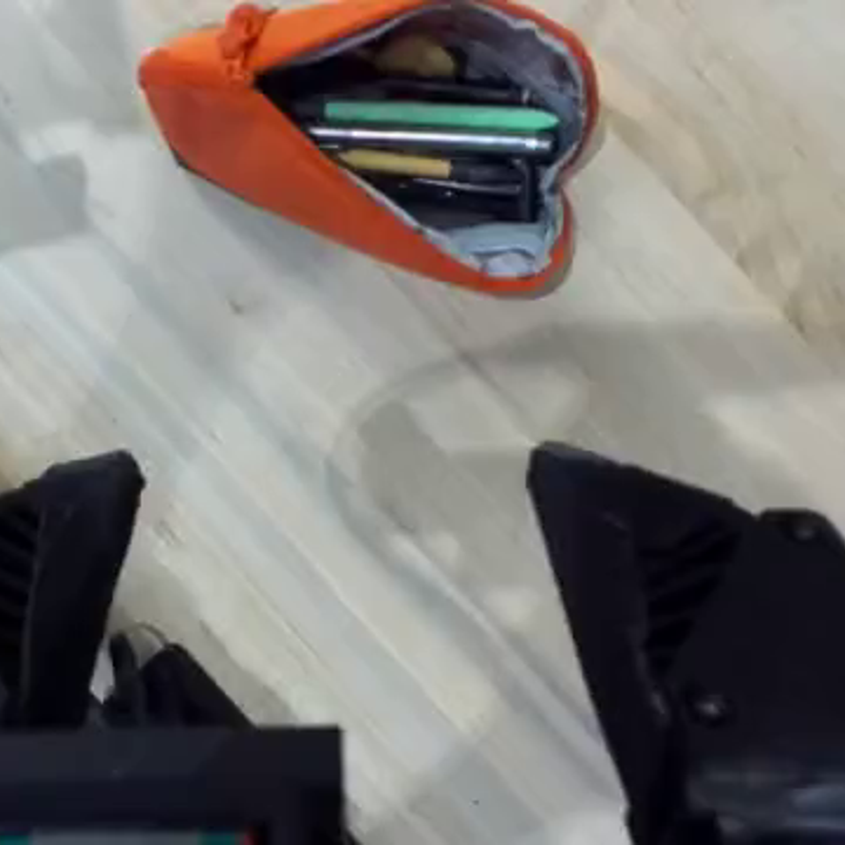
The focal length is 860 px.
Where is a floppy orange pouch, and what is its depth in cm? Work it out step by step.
Position in the image: (221, 78)
Edge pixels: (141, 81), (575, 160)
Apparent size = sqrt((575 - 141)^2 + (160 - 81)^2) = 441 px
True size: about 21.5 cm
Depth = focal length * true size / apparent size = 860 * 21.5 / 441 = 41.9 cm
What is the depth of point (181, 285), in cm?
49.7
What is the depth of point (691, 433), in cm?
45.4
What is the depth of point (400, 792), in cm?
51.3
